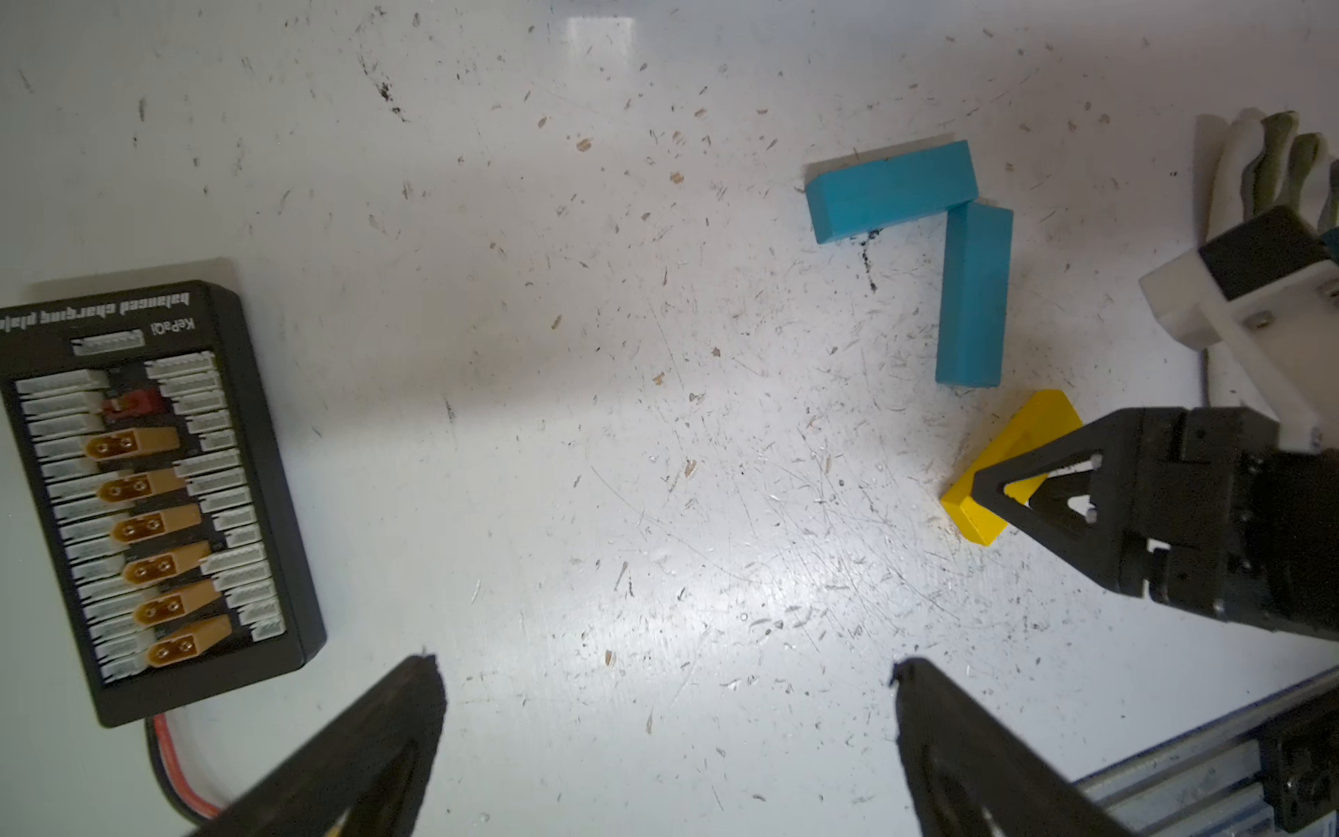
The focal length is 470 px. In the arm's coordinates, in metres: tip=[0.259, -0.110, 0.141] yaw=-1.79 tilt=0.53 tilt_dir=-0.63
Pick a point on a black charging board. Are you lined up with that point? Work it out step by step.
Black charging board: pixel (137, 411)
Going straight down, the gripper lands at: (604, 533)
Gap right in the picture ≈ -0.171 m
Gap up in the picture ≈ 0.054 m
Picture right, in the arm's axes = (cos(yaw), sin(yaw)) = (cos(-1.79), sin(-1.79)) = (-0.217, -0.976)
Picture up, in the arm's axes = (-sin(yaw), cos(yaw)) = (0.976, -0.217)
Move = gap right × picture right + gap up × picture up = -0.171 × (-0.217, -0.976) + 0.054 × (0.976, -0.217) = (0.090, 0.155) m
Goal = tip + move = (0.259, -0.110) + (0.090, 0.155) = (0.349, 0.045) m
Length of the move = √(0.090² + 0.155²) = 0.179 m
Lined up (within 0.02 m)? 0.179 ≥ 0.02, so no
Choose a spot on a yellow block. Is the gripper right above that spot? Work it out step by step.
Yellow block: pixel (978, 527)
Going straight down, the gripper lands at: (604, 533)
Gap right in the picture ≈ 0.202 m
Gap up in the picture ≈ -0.004 m
Picture right, in the arm's axes = (cos(yaw), sin(yaw)) = (cos(-1.79), sin(-1.79)) = (-0.217, -0.976)
Picture up, in the arm's axes = (-sin(yaw), cos(yaw)) = (0.976, -0.217)
Move = gap right × picture right + gap up × picture up = 0.202 × (-0.217, -0.976) + (-0.004) × (0.976, -0.217) = (-0.048, -0.196) m
Goal = tip + move = (0.259, -0.110) + (-0.048, -0.196) = (0.211, -0.306) m
Length of the move = √((-0.048)² + (-0.196)²) = 0.202 m
Lined up (within 0.02 m)? 0.202 ≥ 0.02, so no
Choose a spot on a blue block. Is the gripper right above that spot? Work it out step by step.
Blue block: pixel (872, 196)
Going straight down, the gripper lands at: (604, 533)
Gap right in the picture ≈ 0.131 m
Gap up in the picture ≈ 0.155 m
Picture right, in the arm's axes = (cos(yaw), sin(yaw)) = (cos(-1.79), sin(-1.79)) = (-0.217, -0.976)
Picture up, in the arm's axes = (-sin(yaw), cos(yaw)) = (0.976, -0.217)
Move = gap right × picture right + gap up × picture up = 0.131 × (-0.217, -0.976) + 0.155 × (0.976, -0.217) = (0.123, -0.161) m
Goal = tip + move = (0.259, -0.110) + (0.123, -0.161) = (0.382, -0.271) m
Length of the move = √(0.123² + (-0.161)²) = 0.203 m
Lined up (within 0.02 m)? 0.203 ≥ 0.02, so no
